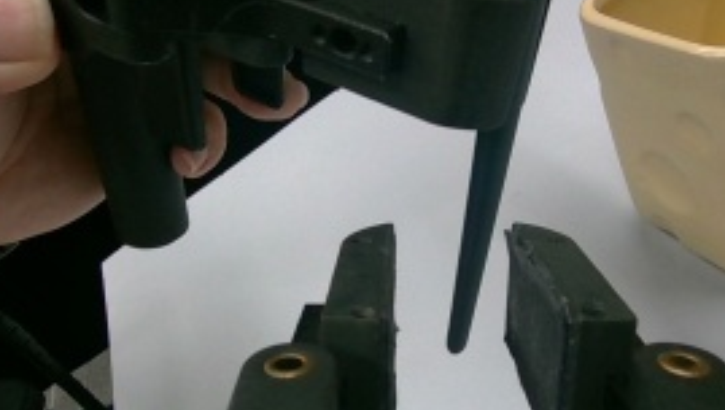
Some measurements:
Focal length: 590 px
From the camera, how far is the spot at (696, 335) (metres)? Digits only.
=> 0.211
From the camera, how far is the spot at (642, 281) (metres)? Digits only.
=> 0.240
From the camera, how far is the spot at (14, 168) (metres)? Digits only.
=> 0.182
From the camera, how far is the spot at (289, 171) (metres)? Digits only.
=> 0.466
